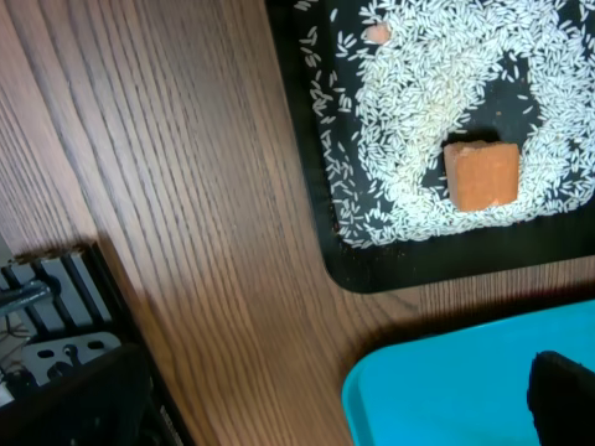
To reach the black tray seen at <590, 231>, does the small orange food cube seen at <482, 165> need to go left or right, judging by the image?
right
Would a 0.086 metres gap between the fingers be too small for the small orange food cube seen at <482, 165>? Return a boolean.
false
